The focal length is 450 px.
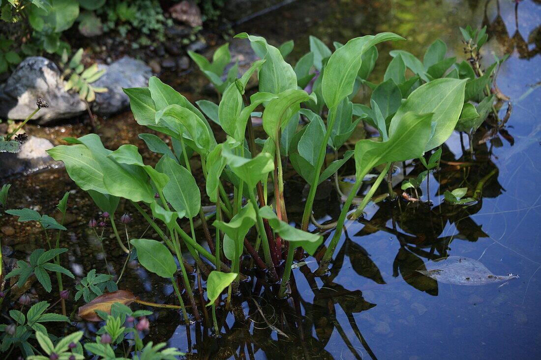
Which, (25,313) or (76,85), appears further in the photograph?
(76,85)

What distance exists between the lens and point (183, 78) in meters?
3.57

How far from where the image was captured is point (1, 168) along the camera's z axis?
99.8 inches

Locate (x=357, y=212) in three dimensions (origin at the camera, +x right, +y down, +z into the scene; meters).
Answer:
(0.35, 0.13, 1.84)

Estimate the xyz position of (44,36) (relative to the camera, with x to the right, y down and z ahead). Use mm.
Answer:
(-1578, -1004, 3154)

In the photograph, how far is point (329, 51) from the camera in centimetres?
257

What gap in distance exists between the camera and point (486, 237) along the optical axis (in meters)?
1.91

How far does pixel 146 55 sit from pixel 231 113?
2466 millimetres

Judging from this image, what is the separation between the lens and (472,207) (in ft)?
6.82

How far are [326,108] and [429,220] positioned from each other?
3.24ft

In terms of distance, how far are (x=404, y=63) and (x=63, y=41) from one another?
2577 millimetres

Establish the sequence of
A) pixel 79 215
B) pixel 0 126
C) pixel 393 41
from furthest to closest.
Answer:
pixel 393 41 > pixel 0 126 > pixel 79 215

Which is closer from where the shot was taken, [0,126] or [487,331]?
[487,331]

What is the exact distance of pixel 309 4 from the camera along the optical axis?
4.51m

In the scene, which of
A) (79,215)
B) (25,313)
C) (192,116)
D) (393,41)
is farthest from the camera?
(393,41)

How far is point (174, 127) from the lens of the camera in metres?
1.58

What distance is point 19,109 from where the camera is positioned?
285cm

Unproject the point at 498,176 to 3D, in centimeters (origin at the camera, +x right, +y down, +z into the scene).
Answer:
(113, -2, 225)

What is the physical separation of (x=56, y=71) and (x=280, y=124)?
83.9 inches

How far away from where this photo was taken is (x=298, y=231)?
1278mm

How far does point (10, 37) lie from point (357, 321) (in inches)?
115

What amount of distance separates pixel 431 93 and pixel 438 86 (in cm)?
3

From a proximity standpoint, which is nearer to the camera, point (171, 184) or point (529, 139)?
point (171, 184)
